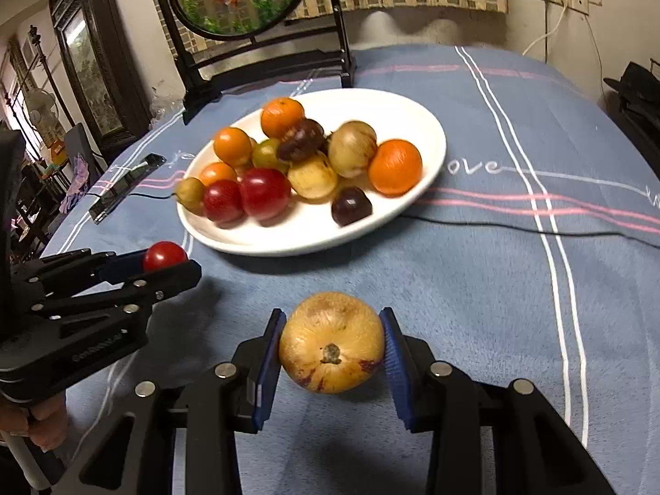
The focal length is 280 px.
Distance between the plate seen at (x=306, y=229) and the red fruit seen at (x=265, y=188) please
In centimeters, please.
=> approximately 4.4 centimeters
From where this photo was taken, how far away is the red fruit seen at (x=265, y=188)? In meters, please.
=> approximately 0.202 meters
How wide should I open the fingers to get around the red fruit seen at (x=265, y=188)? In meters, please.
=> approximately 0.038 meters
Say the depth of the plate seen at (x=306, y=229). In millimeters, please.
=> approximately 213 millimeters
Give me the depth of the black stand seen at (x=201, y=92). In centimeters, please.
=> approximately 50.8 centimeters
